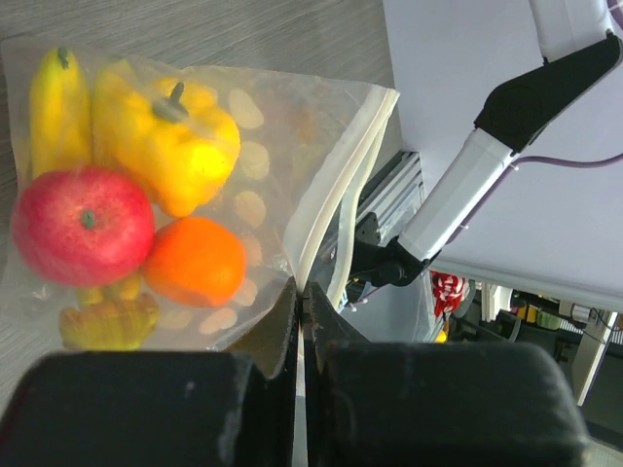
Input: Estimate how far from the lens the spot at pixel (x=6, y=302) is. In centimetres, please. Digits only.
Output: 28.4
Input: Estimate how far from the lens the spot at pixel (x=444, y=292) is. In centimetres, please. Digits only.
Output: 99.8
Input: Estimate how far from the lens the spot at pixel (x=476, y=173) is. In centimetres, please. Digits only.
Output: 44.5
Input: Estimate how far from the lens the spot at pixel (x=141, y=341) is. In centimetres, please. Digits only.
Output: 23.4
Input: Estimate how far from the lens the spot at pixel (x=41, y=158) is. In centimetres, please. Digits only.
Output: 23.4
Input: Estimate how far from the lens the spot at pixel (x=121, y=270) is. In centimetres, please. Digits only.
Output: 22.7
